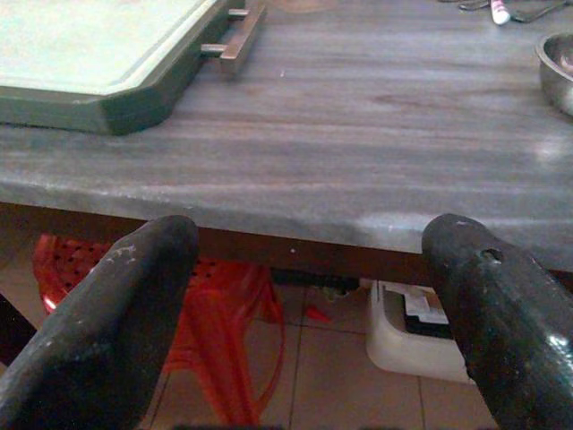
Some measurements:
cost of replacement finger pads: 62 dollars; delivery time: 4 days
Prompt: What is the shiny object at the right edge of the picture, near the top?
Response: A metal bowl

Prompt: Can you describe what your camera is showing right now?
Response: I see a grey streaked tabletop with a green-edged board and part of a metal bowl on it, a red plastic stool and a white object below on a tiled floor, and my two dark gripper fingers in front.

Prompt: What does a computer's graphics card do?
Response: It processes and produces the images that are shown on the screen.

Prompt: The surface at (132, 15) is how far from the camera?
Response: 278 mm

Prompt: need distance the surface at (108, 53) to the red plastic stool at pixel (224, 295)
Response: 279 mm

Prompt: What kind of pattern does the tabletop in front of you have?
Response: It has a streaky, wood-grain-like pattern running across it.

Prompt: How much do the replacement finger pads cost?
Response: 62 dollars

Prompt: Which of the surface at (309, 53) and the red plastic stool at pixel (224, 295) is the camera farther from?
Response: The red plastic stool at pixel (224, 295)

